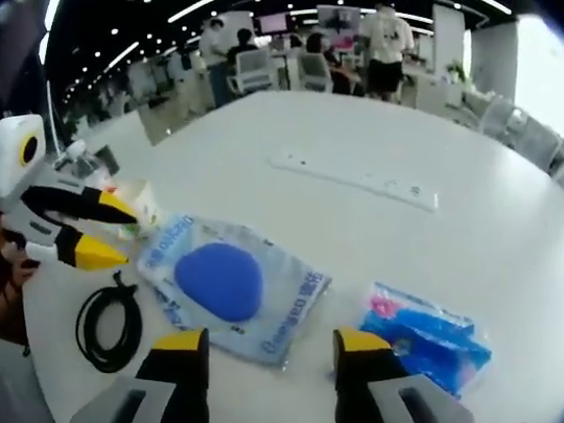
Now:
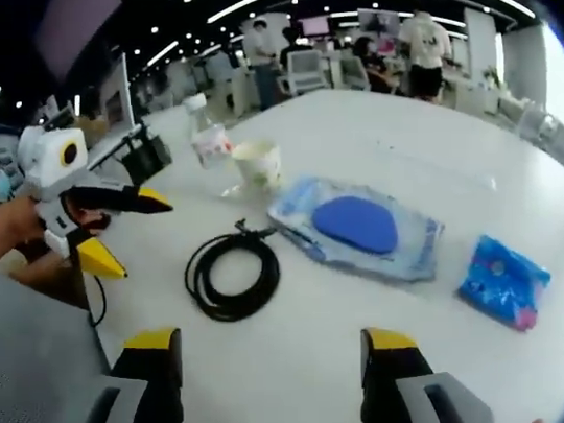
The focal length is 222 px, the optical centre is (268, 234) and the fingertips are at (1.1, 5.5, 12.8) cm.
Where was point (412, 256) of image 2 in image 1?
[269, 329]
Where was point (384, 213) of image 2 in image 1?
[252, 266]
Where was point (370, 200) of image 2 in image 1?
[240, 247]
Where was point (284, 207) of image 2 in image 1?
[152, 257]
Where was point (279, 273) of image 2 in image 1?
[140, 335]
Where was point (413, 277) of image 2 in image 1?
[259, 359]
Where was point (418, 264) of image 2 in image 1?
[271, 342]
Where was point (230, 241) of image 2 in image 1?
[107, 296]
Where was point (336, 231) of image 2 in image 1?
[193, 290]
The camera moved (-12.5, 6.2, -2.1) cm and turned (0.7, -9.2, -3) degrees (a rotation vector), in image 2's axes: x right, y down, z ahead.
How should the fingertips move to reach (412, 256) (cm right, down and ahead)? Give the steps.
Match in image 1: (269, 329)
Lens distortion: too large to triangulate
Depth: about 19.8 cm
Right of the camera: about 15.1 cm
Down from the camera: about 2.3 cm
From the fingertips = (right, down, depth) - fingertips = (15.1, 2.3, 19.8) - (1.1, 5.5, 12.8) = (14.0, -3.2, 7.0) cm
Is that point where the fingertips would close? no
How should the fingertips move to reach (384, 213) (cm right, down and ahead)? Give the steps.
Match in image 1: (252, 266)
Lens distortion: too large to triangulate
Depth: about 24.5 cm
Right of the camera: about 14.2 cm
Down from the camera: about -2.6 cm
From the fingertips = (right, down, depth) - fingertips = (14.2, -2.6, 24.5) - (1.1, 5.5, 12.8) = (13.1, -8.1, 11.7) cm
Is that point where the fingertips would close? no
